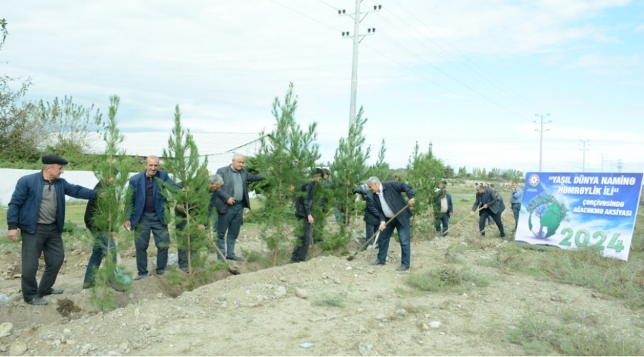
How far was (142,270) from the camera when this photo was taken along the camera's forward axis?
7.89 metres

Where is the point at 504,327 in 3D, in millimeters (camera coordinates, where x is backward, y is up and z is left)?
(-5945, -1688, -2066)

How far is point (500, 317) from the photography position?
6.46 metres

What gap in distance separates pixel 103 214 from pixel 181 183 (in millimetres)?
1182

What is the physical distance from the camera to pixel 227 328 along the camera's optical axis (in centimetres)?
569

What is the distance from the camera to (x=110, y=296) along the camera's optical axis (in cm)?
639

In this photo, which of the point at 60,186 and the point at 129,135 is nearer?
the point at 60,186

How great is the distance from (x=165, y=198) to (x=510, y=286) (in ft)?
17.8

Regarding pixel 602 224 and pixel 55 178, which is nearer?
pixel 55 178

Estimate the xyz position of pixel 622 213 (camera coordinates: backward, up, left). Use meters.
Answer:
(-11.38, -0.75, -6.52)

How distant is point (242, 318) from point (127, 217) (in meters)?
2.02

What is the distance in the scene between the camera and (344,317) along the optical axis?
6215 millimetres

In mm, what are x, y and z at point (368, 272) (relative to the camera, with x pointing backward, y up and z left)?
(-8922, -1600, -797)

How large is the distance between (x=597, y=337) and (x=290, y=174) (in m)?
5.05

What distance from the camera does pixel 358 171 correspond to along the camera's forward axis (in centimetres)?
1094

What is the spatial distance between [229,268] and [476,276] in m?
4.03

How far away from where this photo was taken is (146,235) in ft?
25.4

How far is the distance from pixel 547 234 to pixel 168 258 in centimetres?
878

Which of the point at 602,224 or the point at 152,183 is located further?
the point at 602,224

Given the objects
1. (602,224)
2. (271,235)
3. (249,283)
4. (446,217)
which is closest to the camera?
(249,283)

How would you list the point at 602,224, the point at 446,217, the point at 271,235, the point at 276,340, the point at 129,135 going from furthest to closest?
the point at 129,135 → the point at 446,217 → the point at 602,224 → the point at 271,235 → the point at 276,340

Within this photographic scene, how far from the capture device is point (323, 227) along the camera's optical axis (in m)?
10.2

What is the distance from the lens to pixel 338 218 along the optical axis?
11.6m
